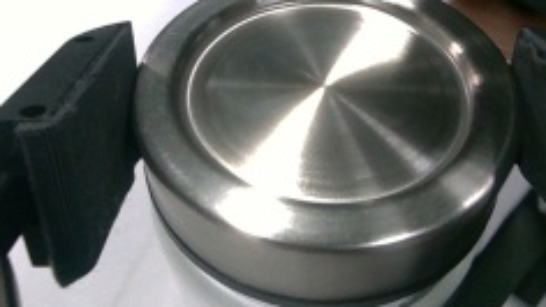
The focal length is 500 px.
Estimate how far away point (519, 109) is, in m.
0.092
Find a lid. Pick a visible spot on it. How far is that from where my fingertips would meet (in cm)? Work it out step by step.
Where the fingertips would meet: pixel (313, 82), depth ~ 10.8 cm
Lid: pixel (327, 105), depth ~ 9.2 cm
Forward = object depth - fingertip depth = 9.2 - 10.8 = -1.6 cm
Right of the fingertips ~ 0.2 cm
Down from the fingertips ~ 0.5 cm
Total distance = sqrt(forward**2 + right**2 + down**2) = sqrt((-1.6)**2 + 0.2**2 + 0.5**2) = 1.7 cm
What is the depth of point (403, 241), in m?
0.076
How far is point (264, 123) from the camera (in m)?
0.090
